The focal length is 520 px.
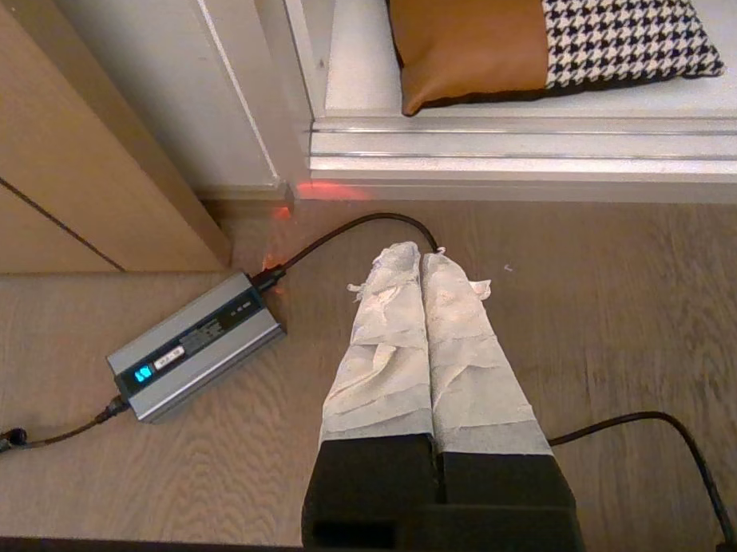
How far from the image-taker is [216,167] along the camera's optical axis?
2.293 feet

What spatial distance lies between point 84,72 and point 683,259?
76.4cm

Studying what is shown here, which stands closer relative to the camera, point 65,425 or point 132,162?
point 132,162

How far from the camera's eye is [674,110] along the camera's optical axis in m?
0.731

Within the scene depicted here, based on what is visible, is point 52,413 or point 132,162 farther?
point 52,413

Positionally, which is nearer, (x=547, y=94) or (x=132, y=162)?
(x=132, y=162)

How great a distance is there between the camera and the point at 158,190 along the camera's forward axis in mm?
527

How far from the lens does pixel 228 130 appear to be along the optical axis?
627mm

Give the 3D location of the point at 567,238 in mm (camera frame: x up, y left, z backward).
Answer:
(54, -291, -759)

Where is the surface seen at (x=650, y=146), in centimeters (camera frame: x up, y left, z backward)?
(18.1, -39.3, -72.3)

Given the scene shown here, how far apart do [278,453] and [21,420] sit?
0.372 m

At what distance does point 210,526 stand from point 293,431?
156 mm

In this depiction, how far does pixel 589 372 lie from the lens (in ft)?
2.263

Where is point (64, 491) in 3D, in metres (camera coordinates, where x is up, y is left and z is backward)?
(-0.288, 0.406, -0.674)

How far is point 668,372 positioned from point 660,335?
0.050m

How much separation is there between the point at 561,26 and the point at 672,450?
0.557 m

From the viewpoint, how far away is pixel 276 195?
0.754 metres

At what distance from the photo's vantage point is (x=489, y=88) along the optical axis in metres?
0.673

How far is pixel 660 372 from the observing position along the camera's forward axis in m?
0.684

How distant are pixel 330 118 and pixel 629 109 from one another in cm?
43.0

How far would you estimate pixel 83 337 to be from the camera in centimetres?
74.5
